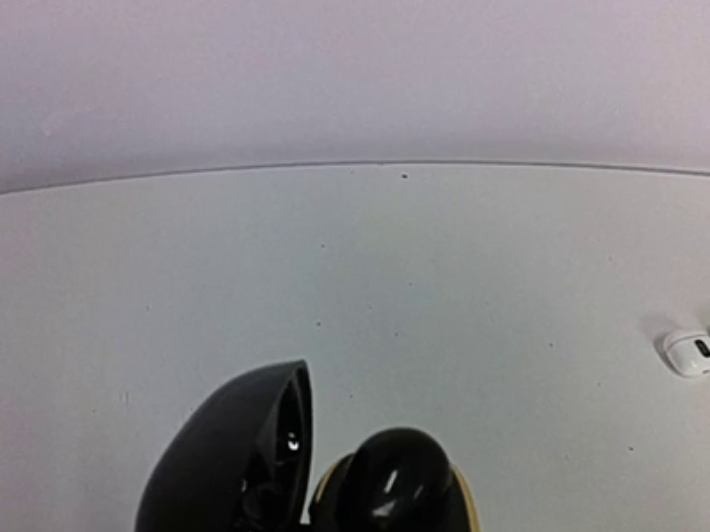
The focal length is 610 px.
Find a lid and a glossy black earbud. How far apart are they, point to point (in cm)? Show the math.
Lid: at (223, 499), depth ≈ 7.3 cm
Glossy black earbud: at (397, 479), depth ≈ 8.3 cm
Gap in the image plane ≈ 2.2 cm
Depth gap = 8.3 − 7.3 = 1.0 cm
Straight-line distance = √(gap in the image plane² + depth gap²) = √(2.2² + 1.0²) = 2.4 cm
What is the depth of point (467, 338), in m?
0.461
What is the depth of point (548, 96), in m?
0.623
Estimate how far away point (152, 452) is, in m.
0.350
